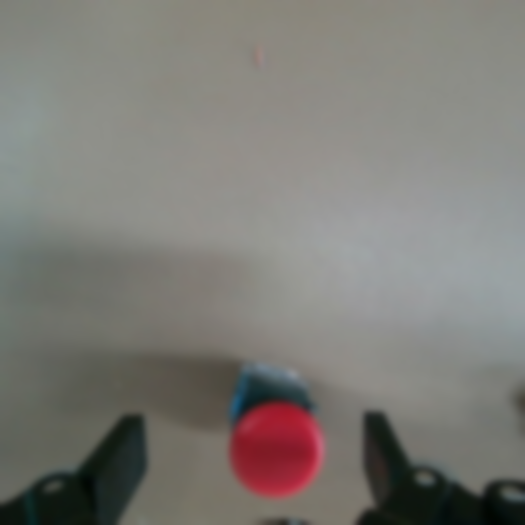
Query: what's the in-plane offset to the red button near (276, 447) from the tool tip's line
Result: right by 0.008 metres, then down by 0.008 metres
